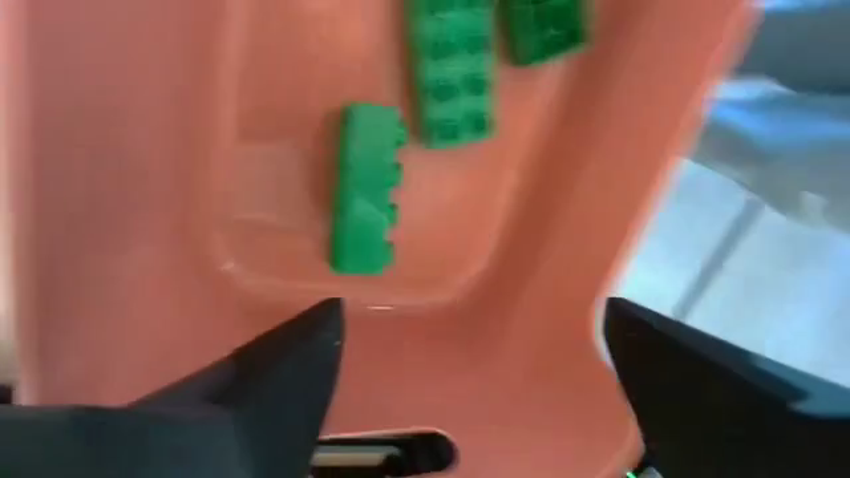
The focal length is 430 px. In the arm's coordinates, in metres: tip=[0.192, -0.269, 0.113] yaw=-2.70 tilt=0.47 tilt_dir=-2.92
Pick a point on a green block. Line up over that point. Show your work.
Green block: pixel (368, 190)
Going straight down, the gripper lands at: (348, 194)
Error right in the image ≈ 0.009 m
Error up in the image ≈ 0.000 m
Image right, in the arm's axes = (cos(yaw), sin(yaw)) = (cos(-2.70), sin(-2.70)) = (-0.904, -0.427)
Image up, in the arm's axes = (-sin(yaw), cos(yaw)) = (0.427, -0.904)
Move = error right × image right + error up × image up = 0.009 × (-0.904, -0.427) + 0.000 × (0.427, -0.904) = (-0.008, -0.004) m
Target = tip + move = (0.192, -0.269) + (-0.008, -0.004) = (0.184, -0.273) m
Distance to move = √((-0.008)² + (-0.004)²) = 0.009 m
Lined up to begin with (within 0.02 m)? 0.009 < 0.02, so yes
